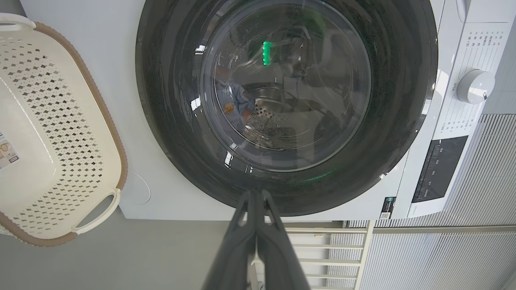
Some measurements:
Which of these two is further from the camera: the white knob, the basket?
basket
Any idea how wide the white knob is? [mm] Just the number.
49
